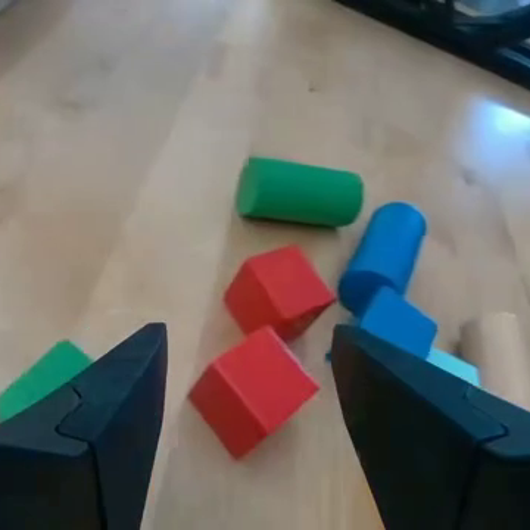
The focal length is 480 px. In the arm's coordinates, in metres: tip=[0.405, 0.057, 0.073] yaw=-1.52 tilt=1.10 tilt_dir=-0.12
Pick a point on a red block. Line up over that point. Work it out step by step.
Red block: pixel (255, 384)
Spot straight below the gripper: (166, 463)
Offset right in the image: about 0.022 m
Offset up in the image: about 0.018 m
Image right, in the arm's axes = (cos(yaw), sin(yaw)) = (cos(-1.52), sin(-1.52)) = (0.051, -0.999)
Image up, in the arm's axes = (-sin(yaw), cos(yaw)) = (0.999, 0.051)
Move = offset right * image right + offset up * image up = 0.022 * (0.051, -0.999) + 0.018 * (0.999, 0.051) = (0.019, -0.021) m
New position = tip + move = (0.405, 0.057) + (0.019, -0.021) = (0.424, 0.036) m
Distance to move = sqrt(0.019^2 + (-0.021)^2) = 0.028 m
Lined up before the move (within 0.02 m)? 0.028 >= 0.02, so no
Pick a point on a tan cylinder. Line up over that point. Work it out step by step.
Tan cylinder: pixel (493, 348)
Spot straight below the gripper: (166, 463)
Offset right in the image: about 0.144 m
Offset up in the image: about 0.057 m
Image right, in the arm's axes = (cos(yaw), sin(yaw)) = (cos(-1.52), sin(-1.52)) = (0.051, -0.999)
Image up, in the arm's axes = (-sin(yaw), cos(yaw)) = (0.999, 0.051)
Move = offset right * image right + offset up * image up = 0.144 * (0.051, -0.999) + 0.057 * (0.999, 0.051) = (0.064, -0.141) m
New position = tip + move = (0.405, 0.057) + (0.064, -0.141) = (0.469, -0.084) m
Distance to move = sqrt(0.064^2 + (-0.141)^2) = 0.155 m
Lined up before the move (within 0.02 m)? 0.155 >= 0.02, so no
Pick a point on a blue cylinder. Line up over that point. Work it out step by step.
Blue cylinder: pixel (380, 267)
Spot straight below the gripper: (166, 463)
Offset right in the image: about 0.086 m
Offset up in the image: about 0.085 m
Image right, in the arm's axes = (cos(yaw), sin(yaw)) = (cos(-1.52), sin(-1.52)) = (0.051, -0.999)
Image up, in the arm's axes = (-sin(yaw), cos(yaw)) = (0.999, 0.051)
Move = offset right * image right + offset up * image up = 0.086 * (0.051, -0.999) + 0.085 * (0.999, 0.051) = (0.089, -0.082) m
New position = tip + move = (0.405, 0.057) + (0.089, -0.082) = (0.494, -0.025) m
Distance to move = sqrt(0.089^2 + (-0.082)^2) = 0.121 m
Lined up before the move (within 0.02 m)? 0.121 >= 0.02, so no
